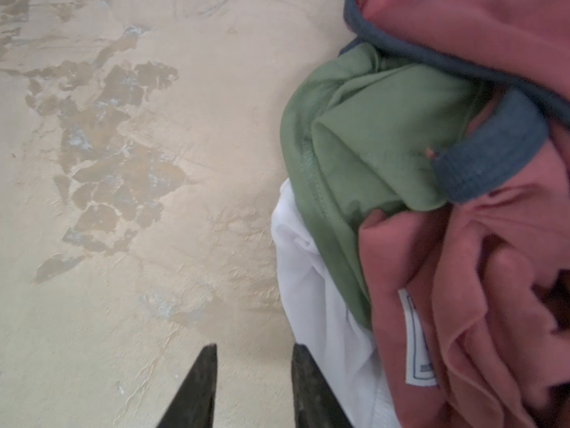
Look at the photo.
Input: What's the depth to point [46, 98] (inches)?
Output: 7.7
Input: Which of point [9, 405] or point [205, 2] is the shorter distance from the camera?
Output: point [9, 405]
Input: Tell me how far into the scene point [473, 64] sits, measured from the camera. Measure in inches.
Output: 4.5
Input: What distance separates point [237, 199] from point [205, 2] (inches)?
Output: 6.9
